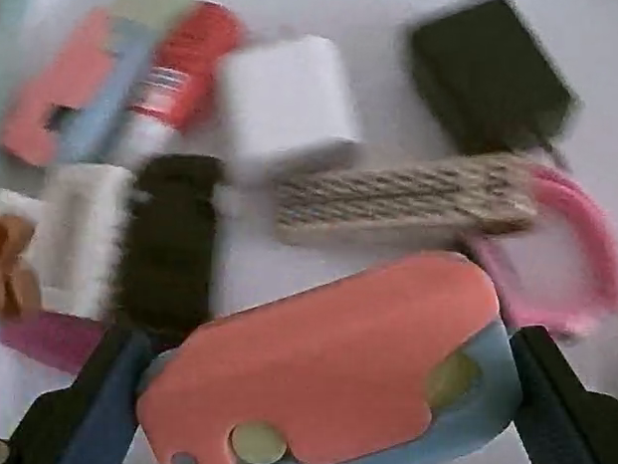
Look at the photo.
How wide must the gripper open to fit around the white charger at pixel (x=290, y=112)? 4.1cm
